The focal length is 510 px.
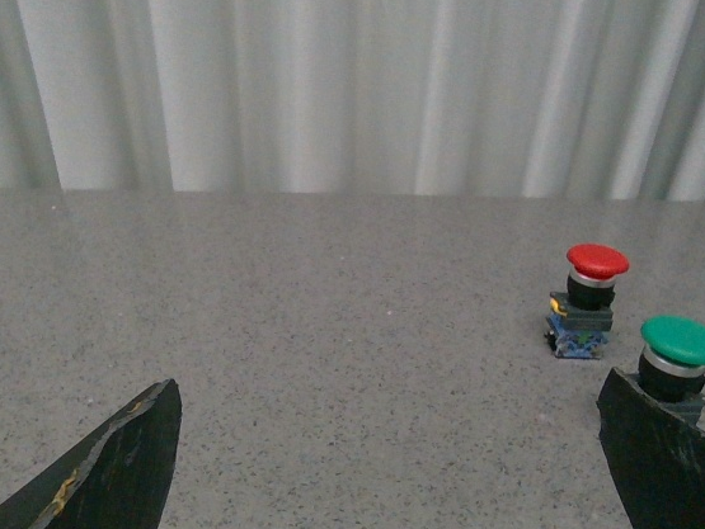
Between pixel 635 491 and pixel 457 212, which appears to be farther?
pixel 457 212

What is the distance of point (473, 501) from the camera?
254 mm

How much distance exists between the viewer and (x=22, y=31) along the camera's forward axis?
1.925 ft

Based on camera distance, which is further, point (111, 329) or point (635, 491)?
point (111, 329)

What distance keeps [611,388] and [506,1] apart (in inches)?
23.15

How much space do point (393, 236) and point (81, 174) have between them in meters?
0.42

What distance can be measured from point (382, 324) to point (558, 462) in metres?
0.16

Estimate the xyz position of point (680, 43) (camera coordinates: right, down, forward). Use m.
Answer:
(0.366, -0.247, 0.586)

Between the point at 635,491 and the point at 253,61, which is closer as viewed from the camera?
the point at 635,491

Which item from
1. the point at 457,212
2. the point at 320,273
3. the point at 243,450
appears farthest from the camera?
the point at 457,212

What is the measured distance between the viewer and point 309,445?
0.28 meters

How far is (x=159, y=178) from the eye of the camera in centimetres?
67.7

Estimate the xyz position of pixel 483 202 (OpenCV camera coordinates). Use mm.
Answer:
(164, -78, 645)

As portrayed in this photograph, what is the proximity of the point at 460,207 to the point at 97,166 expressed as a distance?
0.47 m

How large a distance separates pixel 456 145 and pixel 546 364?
362 millimetres

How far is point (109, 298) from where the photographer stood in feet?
1.36

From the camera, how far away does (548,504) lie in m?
0.26

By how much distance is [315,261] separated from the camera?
1.587ft

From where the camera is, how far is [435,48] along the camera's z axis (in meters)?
0.59

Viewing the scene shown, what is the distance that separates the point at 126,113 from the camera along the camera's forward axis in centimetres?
64.6

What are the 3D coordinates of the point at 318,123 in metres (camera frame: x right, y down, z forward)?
(-0.042, -0.173, 0.629)

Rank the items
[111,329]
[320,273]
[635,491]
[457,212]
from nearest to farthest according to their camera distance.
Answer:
1. [635,491]
2. [111,329]
3. [320,273]
4. [457,212]

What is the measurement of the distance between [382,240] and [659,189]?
413mm
